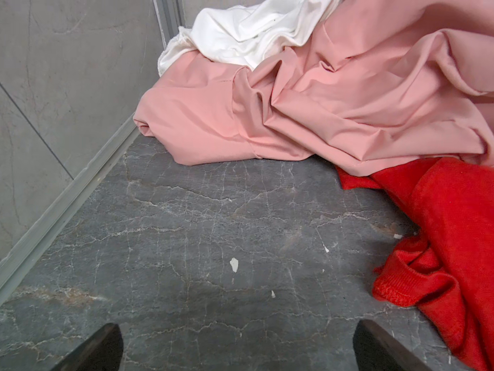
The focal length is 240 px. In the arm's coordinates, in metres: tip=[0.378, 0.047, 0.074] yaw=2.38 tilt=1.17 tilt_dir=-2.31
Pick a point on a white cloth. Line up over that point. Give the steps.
White cloth: pixel (237, 34)
Spot straight below the gripper: (240, 369)
Error right in the image ~ 0.003 m
Error up in the image ~ 0.258 m
Image right, in the arm's axes = (cos(yaw), sin(yaw)) = (cos(2.38), sin(2.38)) = (-0.724, 0.690)
Image up, in the arm's axes = (-sin(yaw), cos(yaw)) = (-0.690, -0.724)
Move = error right * image right + error up * image up = 0.003 * (-0.724, 0.690) + 0.258 * (-0.690, -0.724) = (-0.180, -0.185) m
Target = tip + move = (0.378, 0.047) + (-0.180, -0.185) = (0.198, -0.138) m
Length of the move = sqrt((-0.180)**2 + (-0.185)**2) = 0.258 m
Lined up already (within 0.02 m)? 0.258 >= 0.02, so no
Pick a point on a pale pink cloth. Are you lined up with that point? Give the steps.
Pale pink cloth: pixel (411, 79)
Spot straight below the gripper: (240, 369)
Error right in the image ~ 0.120 m
Error up in the image ~ 0.141 m
Image right, in the arm's axes = (cos(yaw), sin(yaw)) = (cos(2.38), sin(2.38)) = (-0.724, 0.690)
Image up, in the arm's axes = (-sin(yaw), cos(yaw)) = (-0.690, -0.724)
Move = error right * image right + error up * image up = 0.120 * (-0.724, 0.690) + 0.141 * (-0.690, -0.724) = (-0.184, -0.019) m
Target = tip + move = (0.378, 0.047) + (-0.184, -0.019) = (0.194, 0.028) m
Length of the move = sqrt((-0.184)**2 + (-0.019)**2) = 0.185 m
Lined up (within 0.02 m)? 0.185 >= 0.02, so no
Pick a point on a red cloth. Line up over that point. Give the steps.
Red cloth: pixel (487, 270)
Spot straight below the gripper: (240, 369)
Error right in the image ~ 0.137 m
Error up in the image ~ 0.036 m
Image right, in the arm's axes = (cos(yaw), sin(yaw)) = (cos(2.38), sin(2.38)) = (-0.724, 0.690)
Image up, in the arm's axes = (-sin(yaw), cos(yaw)) = (-0.690, -0.724)
Move = error right * image right + error up * image up = 0.137 * (-0.724, 0.690) + 0.036 * (-0.690, -0.724) = (-0.124, 0.068) m
Target = tip + move = (0.378, 0.047) + (-0.124, 0.068) = (0.254, 0.115) m
Length of the move = sqrt((-0.124)**2 + 0.068**2) = 0.141 m
Lined up already (within 0.02 m)? 0.141 >= 0.02, so no
